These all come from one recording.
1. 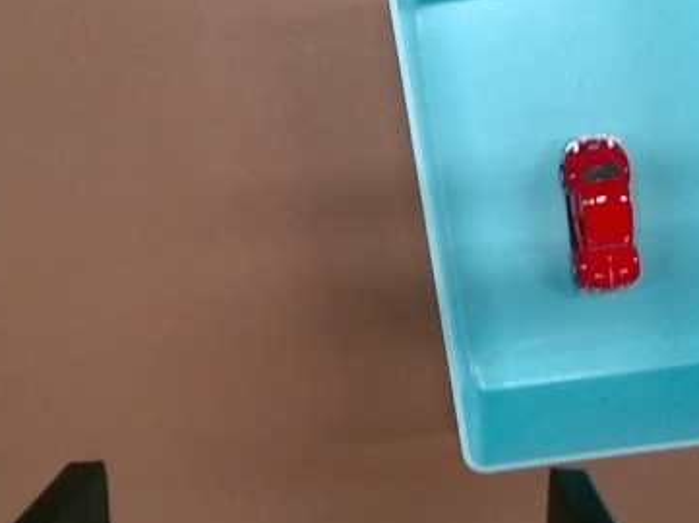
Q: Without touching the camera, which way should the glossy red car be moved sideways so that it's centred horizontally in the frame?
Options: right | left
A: left
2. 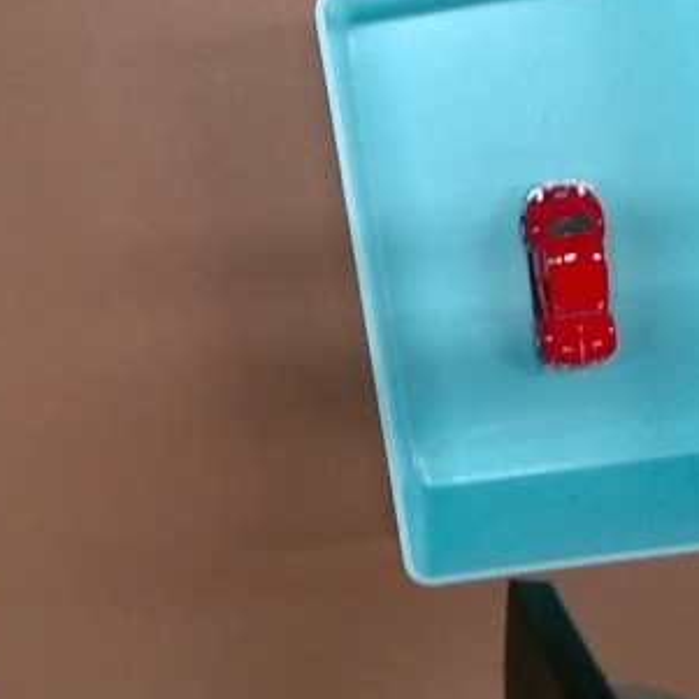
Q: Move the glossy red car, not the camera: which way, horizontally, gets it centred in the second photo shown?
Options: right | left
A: left
